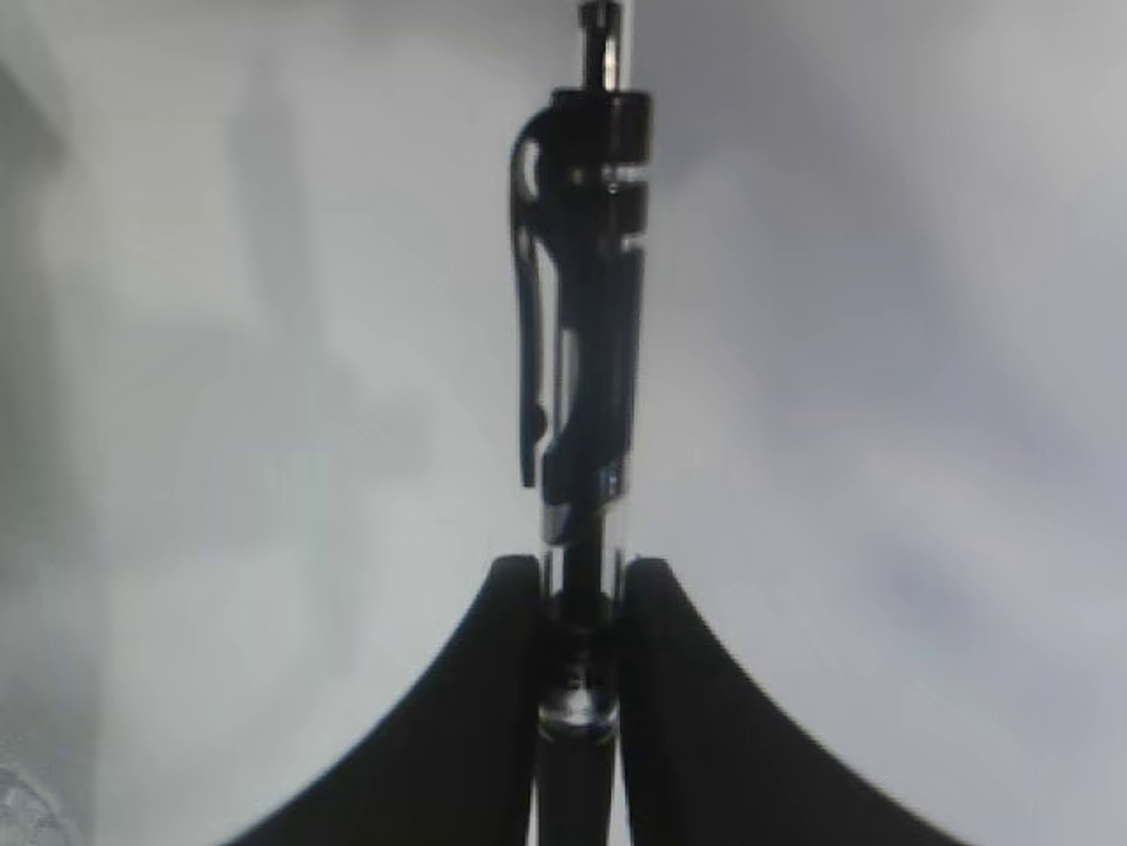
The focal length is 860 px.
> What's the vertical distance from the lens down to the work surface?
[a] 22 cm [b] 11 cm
a
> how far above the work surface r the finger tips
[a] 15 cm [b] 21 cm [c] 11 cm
c
